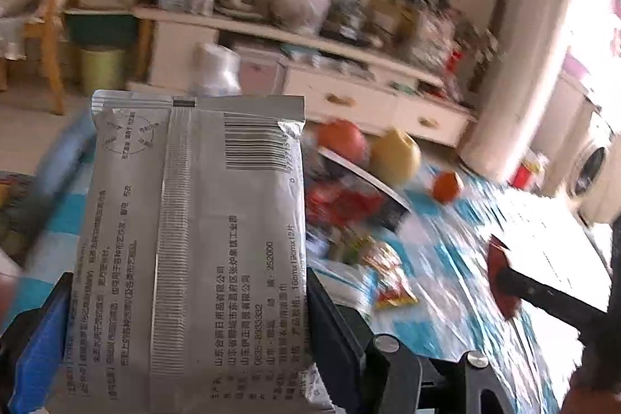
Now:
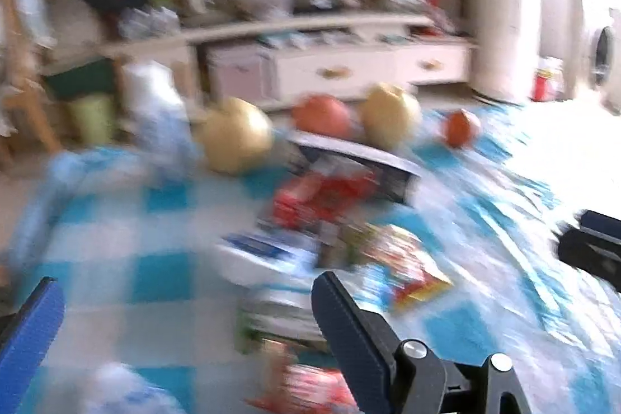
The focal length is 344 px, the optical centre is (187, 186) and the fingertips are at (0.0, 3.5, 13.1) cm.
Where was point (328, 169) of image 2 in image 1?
[349, 184]
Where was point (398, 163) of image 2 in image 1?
[397, 198]
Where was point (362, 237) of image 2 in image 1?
[363, 245]
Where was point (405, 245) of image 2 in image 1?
[391, 260]
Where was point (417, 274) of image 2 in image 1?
[395, 285]
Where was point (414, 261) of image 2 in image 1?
[395, 275]
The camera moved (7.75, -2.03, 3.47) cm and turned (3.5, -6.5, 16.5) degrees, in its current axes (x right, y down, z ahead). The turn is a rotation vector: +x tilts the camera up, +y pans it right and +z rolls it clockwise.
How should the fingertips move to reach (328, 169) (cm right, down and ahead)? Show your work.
In image 1: (349, 184)
Lens distortion: too large to triangulate
Estimated depth ≈ 25.3 cm
Right of the camera ≈ 11.1 cm
Down from the camera ≈ -1.3 cm
Offset = (right, down, depth) - fingertips = (11.1, -1.3, 25.3) - (0.0, 3.5, 13.1) = (11.1, -4.8, 12.2) cm
Between the fingers? no
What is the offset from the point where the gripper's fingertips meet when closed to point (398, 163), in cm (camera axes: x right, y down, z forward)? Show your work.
In image 1: (397, 198)
Lens distortion: too large to triangulate
Estimated depth ≈ 28.6 cm
Right of the camera ≈ 20.3 cm
Down from the camera ≈ -2.2 cm
Offset = (right, down, depth) - fingertips = (20.3, -2.2, 28.6) - (0.0, 3.5, 13.1) = (20.3, -5.7, 15.5) cm
Between the fingers? no
